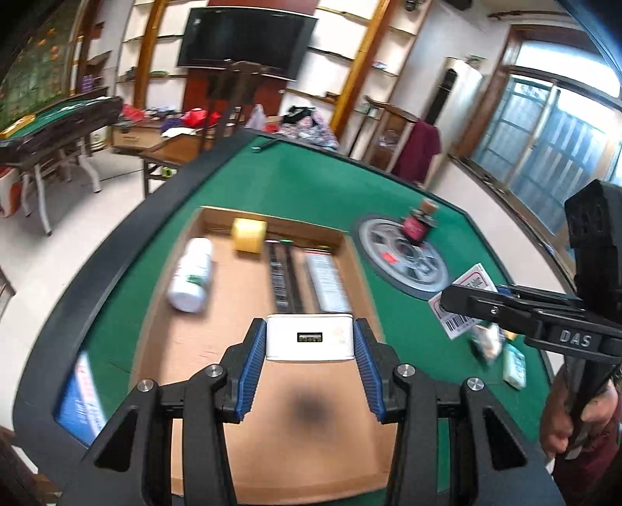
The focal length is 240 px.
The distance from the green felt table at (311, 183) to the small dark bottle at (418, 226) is 24 cm.
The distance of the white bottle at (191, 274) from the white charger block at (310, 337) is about 15 cm.
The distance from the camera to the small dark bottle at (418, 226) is 42 cm.
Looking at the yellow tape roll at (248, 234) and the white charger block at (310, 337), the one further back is the yellow tape roll.
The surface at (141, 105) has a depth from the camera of 167 cm.
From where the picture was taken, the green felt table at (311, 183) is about 50 cm away.
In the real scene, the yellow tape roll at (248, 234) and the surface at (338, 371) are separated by 18 cm, point to point.
